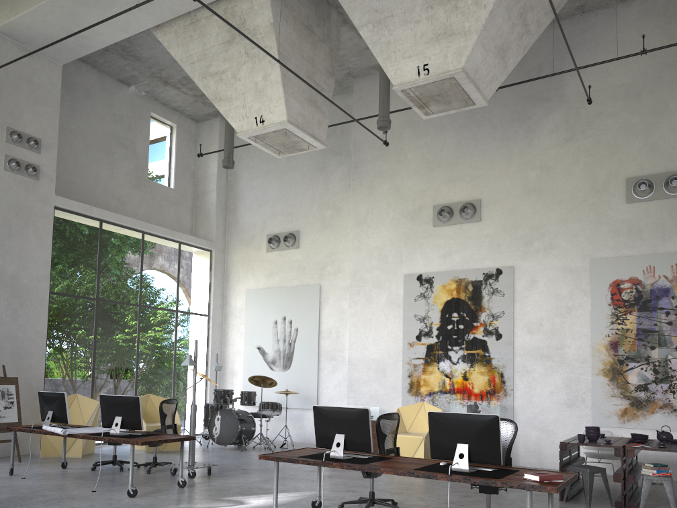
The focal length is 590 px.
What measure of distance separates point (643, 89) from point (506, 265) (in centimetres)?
385

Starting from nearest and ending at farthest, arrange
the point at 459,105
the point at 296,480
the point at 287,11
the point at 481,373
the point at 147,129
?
the point at 296,480
the point at 459,105
the point at 287,11
the point at 481,373
the point at 147,129

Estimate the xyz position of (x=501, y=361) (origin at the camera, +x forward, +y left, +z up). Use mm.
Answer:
(11301, -3173, -2086)

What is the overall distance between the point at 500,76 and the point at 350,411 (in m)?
6.07

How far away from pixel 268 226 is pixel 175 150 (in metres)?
3.26

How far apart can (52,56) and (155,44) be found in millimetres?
2081

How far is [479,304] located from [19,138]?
9.39 m

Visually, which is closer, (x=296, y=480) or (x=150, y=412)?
(x=296, y=480)

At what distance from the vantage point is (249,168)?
16359mm

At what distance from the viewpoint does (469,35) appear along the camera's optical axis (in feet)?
28.4

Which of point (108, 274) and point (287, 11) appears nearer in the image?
point (287, 11)

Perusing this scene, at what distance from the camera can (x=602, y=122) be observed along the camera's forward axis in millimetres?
11290

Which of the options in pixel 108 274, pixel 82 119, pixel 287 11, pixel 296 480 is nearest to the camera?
pixel 296 480

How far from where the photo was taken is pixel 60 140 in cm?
1331

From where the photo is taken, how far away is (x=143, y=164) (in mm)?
15197

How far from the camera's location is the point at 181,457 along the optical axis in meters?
7.95

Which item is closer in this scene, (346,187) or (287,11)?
(287,11)

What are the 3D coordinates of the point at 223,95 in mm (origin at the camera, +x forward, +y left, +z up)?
(10831, 2005, 2746)

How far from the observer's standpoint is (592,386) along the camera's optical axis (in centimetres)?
1035

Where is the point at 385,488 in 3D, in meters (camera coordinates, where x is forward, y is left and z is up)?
(8.19, -0.69, -3.38)

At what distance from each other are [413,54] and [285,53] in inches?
93.4

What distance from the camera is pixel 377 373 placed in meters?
12.7

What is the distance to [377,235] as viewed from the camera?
43.7 feet
